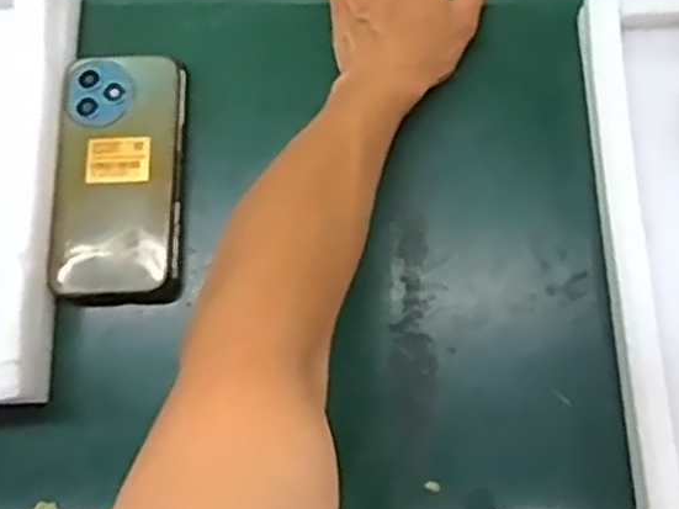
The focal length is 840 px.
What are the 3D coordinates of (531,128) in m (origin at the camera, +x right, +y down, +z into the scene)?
(0.134, -0.087, 0.569)

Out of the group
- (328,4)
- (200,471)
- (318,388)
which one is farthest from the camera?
(328,4)

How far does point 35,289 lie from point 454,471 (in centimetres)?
28.0

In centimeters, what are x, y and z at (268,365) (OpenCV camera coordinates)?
(-2.8, 4.4, 35.0)

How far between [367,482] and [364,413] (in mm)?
41

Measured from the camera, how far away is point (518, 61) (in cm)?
57.4

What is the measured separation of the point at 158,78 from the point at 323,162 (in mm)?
201

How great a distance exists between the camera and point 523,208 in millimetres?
559

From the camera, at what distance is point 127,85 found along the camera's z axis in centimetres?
57.8

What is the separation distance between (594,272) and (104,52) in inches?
14.72

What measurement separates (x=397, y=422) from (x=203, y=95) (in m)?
0.26

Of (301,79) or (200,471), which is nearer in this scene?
(200,471)

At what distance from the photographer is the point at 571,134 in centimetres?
56.5

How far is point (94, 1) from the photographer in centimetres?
61.8

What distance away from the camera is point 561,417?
20.35 inches

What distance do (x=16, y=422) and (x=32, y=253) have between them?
107 millimetres

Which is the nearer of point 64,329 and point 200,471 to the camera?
point 200,471

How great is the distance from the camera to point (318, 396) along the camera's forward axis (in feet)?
1.22

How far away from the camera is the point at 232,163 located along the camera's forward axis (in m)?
0.59

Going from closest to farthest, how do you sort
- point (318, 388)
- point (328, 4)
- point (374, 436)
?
1. point (318, 388)
2. point (374, 436)
3. point (328, 4)

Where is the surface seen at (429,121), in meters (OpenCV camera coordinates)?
(0.063, -0.092, 0.570)

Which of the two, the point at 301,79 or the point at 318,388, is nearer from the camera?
the point at 318,388

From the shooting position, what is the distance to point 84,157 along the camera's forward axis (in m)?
0.57
